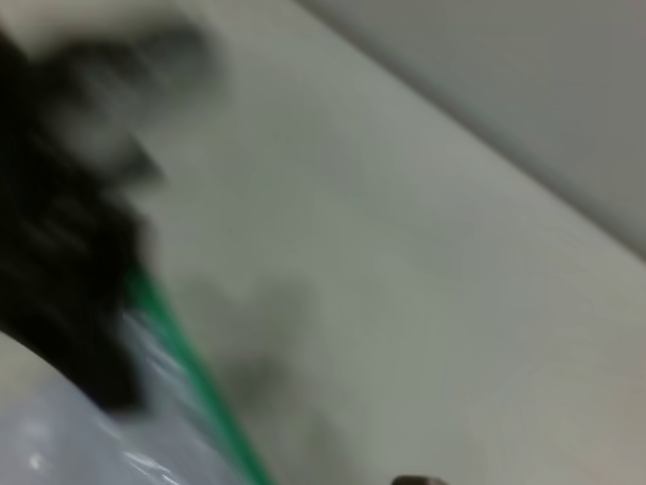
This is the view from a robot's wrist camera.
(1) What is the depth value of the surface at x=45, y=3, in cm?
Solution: 64.5 centimetres.
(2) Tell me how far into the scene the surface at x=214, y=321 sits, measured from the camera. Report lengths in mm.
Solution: 469 millimetres.
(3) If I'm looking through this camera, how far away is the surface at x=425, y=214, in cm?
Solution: 49.5 centimetres.
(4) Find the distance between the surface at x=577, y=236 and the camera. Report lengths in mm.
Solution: 481 millimetres.
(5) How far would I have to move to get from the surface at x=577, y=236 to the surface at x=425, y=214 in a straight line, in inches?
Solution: 3.1 inches.
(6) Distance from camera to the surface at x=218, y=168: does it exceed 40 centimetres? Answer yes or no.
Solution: Yes.
